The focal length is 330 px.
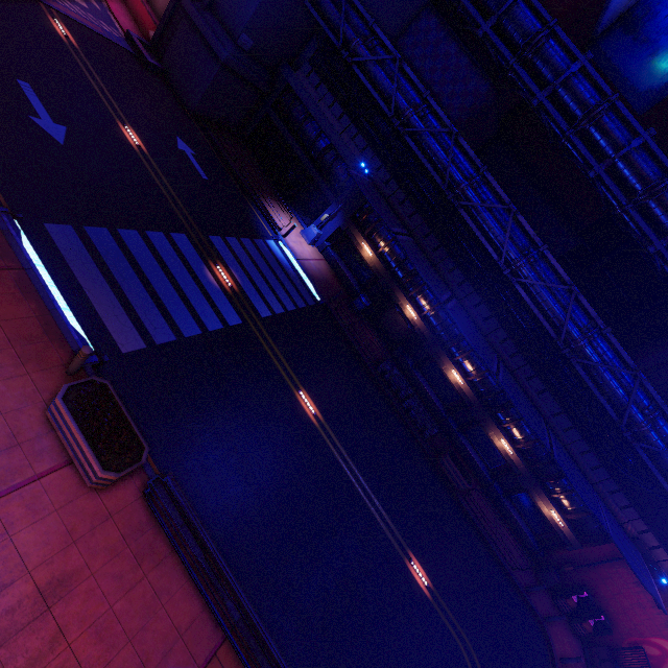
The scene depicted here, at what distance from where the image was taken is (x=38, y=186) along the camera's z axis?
33.6ft

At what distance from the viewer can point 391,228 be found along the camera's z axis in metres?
17.0

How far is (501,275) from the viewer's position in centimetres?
1911

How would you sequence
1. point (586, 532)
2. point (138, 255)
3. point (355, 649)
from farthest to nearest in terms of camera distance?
1. point (586, 532)
2. point (138, 255)
3. point (355, 649)

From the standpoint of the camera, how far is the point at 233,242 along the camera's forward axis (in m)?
16.4

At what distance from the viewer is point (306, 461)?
1212 cm

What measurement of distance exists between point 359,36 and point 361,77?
8.96ft

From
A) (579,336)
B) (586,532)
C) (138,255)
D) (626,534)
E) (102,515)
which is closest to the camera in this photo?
(102,515)

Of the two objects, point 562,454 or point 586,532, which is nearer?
point 562,454

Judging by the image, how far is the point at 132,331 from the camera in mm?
9898

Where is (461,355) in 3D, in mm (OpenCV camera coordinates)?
(7961, 1332, 20797)

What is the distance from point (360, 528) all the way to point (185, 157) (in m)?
19.4

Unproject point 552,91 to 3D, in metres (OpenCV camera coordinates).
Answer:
(12.11, -13.44, 18.50)

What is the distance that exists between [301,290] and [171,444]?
37.8 ft

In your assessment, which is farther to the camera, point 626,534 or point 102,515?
point 626,534

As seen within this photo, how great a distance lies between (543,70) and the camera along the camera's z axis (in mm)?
18234

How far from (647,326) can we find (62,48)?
41.9 meters

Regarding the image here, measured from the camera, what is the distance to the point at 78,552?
20.9ft

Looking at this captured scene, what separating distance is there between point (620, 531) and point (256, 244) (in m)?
24.0

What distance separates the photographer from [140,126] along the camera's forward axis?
1602 cm

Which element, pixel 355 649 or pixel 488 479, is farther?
pixel 488 479

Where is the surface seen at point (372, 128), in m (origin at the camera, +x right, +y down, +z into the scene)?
(2.55, -13.73, 22.36)

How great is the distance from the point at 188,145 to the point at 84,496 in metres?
18.2
